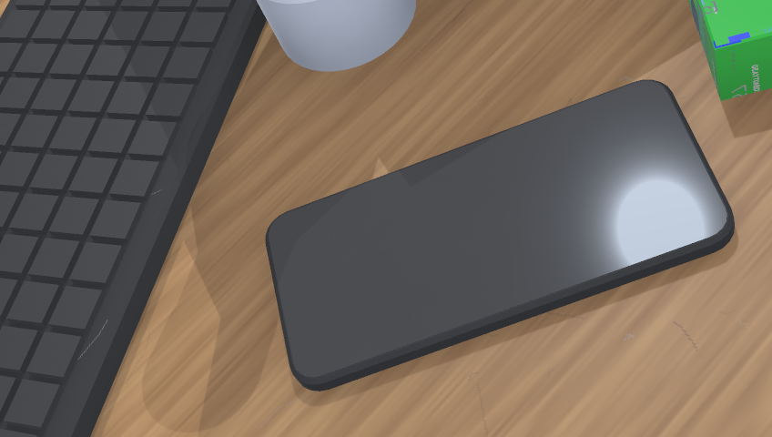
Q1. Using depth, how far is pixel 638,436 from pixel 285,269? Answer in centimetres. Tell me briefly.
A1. 13.7 centimeters

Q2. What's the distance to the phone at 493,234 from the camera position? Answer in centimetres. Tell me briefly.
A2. 41.3 centimeters.

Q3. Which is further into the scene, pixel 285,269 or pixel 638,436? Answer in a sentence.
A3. It would be pixel 285,269.

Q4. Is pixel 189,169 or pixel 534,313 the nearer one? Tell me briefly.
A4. Pixel 534,313, it seems.

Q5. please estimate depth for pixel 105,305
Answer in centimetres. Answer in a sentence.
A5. The depth is 43.9 centimeters.

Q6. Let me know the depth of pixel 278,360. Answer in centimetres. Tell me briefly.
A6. Roughly 42.1 centimeters from the viewpoint.

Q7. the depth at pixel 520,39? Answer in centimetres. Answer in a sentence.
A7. That's 47.0 centimeters.

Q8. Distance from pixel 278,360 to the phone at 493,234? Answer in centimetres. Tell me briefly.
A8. roughly 8.6 centimeters

